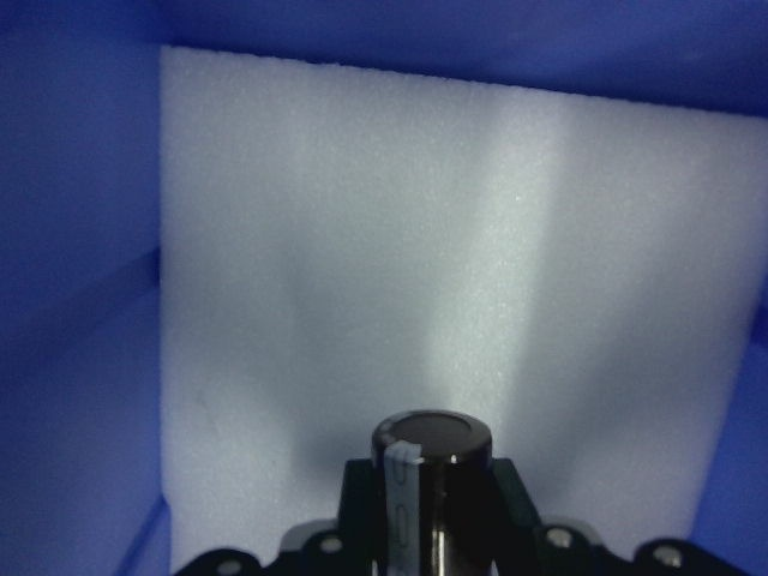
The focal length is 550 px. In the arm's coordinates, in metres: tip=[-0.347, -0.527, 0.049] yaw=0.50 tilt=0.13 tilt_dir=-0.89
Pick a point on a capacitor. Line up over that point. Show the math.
Capacitor: at (432, 441)
Where the gripper would land: (419, 434)
Gap right in the image ~ -0.001 m
Gap up in the image ~ 0.027 m
Image right, in the arm's axes = (cos(yaw), sin(yaw)) = (cos(0.50), sin(0.50)) = (0.878, 0.479)
Image up, in the arm's axes = (-sin(yaw), cos(yaw)) = (-0.479, 0.878)
Move = gap right * image right + gap up * image up = -0.001 * (0.878, 0.479) + 0.027 * (-0.479, 0.878) = (-0.014, 0.023) m
Target = tip + move = (-0.347, -0.527) + (-0.014, 0.023) = (-0.361, -0.504) m
Distance to move = sqrt((-0.014)**2 + 0.023**2) = 0.027 m
Lined up already (within 0.02 m)? 0.027 >= 0.02, so no
